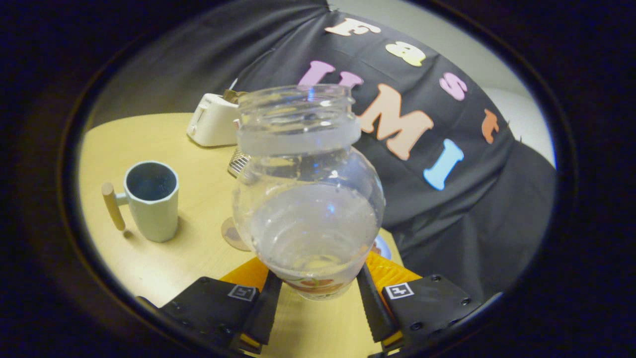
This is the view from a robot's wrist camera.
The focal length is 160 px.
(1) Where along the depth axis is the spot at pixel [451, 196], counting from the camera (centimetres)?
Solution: 72.0cm
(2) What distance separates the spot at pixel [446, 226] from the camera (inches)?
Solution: 28.9in
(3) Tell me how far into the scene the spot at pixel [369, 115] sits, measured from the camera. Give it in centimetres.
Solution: 72.3cm
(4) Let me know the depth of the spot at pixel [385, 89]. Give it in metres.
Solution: 0.666m
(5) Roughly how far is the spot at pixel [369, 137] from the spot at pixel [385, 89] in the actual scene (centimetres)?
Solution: 33.6cm
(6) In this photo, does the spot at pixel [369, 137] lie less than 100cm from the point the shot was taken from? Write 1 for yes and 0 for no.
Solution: 1
